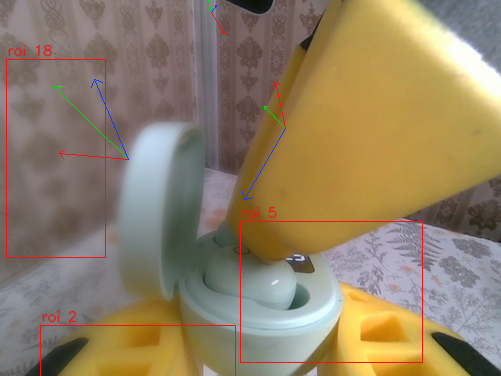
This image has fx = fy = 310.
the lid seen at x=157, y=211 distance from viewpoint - 52 millimeters
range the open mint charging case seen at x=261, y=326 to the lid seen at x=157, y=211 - 29 millimeters
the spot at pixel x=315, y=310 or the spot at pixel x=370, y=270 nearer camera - the spot at pixel x=315, y=310
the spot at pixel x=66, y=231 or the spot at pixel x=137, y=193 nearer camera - the spot at pixel x=137, y=193
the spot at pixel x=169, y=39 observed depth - 669 millimeters
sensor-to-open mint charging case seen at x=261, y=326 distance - 57 millimeters
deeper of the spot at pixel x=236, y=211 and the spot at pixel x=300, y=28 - the spot at pixel x=300, y=28
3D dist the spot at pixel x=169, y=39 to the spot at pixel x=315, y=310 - 726 millimeters
